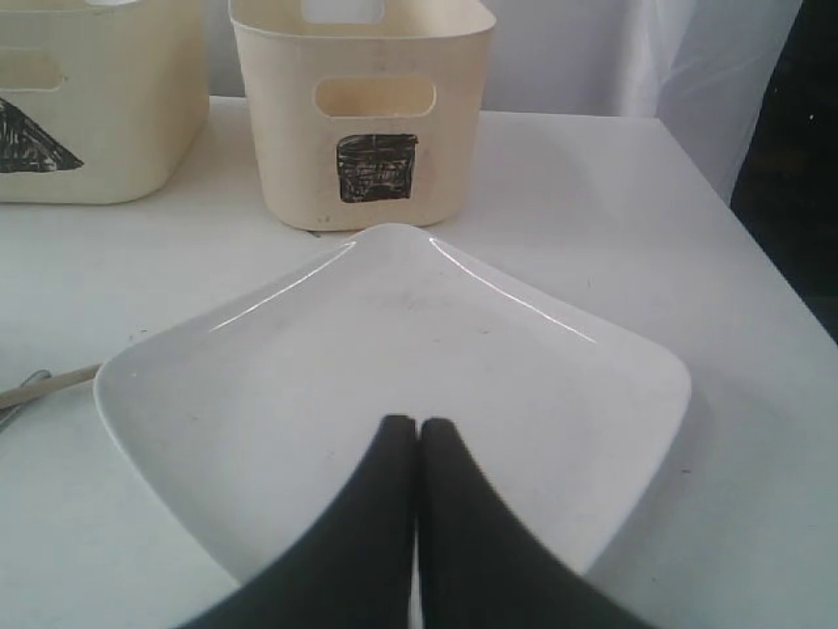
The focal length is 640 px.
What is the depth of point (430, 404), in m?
0.358
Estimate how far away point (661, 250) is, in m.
0.509
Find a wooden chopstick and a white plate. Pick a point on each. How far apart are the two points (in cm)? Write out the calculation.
Wooden chopstick: at (56, 383), depth ≈ 35.5 cm
White plate: at (245, 412), depth ≈ 34.7 cm
Gap across the image ≈ 10.5 cm
Depth gap = 35.5 - 34.7 = 0.8 cm
Total distance = √(gap across the image² + depth gap²) = √(10.5² + 0.8²) = 10.5 cm
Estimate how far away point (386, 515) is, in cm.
8.1
